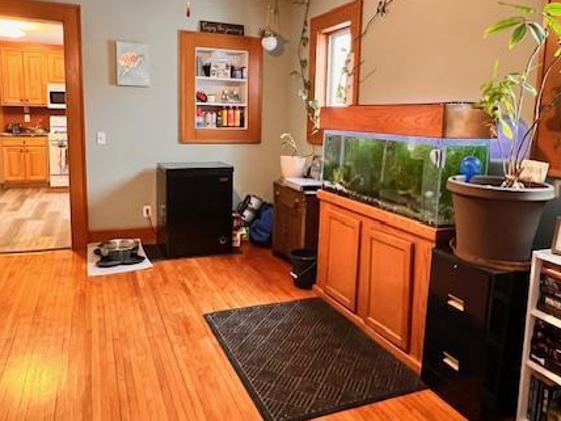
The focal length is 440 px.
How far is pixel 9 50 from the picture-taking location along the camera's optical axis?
6820 millimetres

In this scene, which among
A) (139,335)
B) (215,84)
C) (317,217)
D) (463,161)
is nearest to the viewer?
(463,161)

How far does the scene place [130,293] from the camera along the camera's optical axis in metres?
3.25

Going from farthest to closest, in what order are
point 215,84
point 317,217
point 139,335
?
point 215,84, point 317,217, point 139,335

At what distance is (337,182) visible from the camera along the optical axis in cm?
308

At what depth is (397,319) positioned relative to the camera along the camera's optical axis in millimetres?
2430

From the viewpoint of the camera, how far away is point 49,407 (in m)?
2.03

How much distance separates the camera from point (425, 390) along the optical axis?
220 cm

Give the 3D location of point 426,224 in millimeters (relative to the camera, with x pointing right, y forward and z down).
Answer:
(733, 2215, 67)

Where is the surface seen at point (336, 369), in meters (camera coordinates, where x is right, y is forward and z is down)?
(0.29, 2.34, 0.81)

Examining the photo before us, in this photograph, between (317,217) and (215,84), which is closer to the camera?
(317,217)

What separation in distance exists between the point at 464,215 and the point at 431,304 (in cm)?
49

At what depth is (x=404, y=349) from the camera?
2.40m

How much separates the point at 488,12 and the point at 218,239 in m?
2.86

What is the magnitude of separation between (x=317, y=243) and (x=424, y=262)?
4.25 ft

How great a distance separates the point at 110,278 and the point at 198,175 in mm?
1118

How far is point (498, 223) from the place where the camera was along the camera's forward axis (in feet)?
6.04

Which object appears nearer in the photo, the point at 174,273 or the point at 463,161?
the point at 463,161

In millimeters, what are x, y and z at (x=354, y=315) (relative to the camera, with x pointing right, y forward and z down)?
(464, 2823, 649)

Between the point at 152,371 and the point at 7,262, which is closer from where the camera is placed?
the point at 152,371

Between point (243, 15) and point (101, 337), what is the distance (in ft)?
10.9

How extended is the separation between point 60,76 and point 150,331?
20.1 feet

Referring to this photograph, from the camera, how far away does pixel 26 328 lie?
8.92 feet
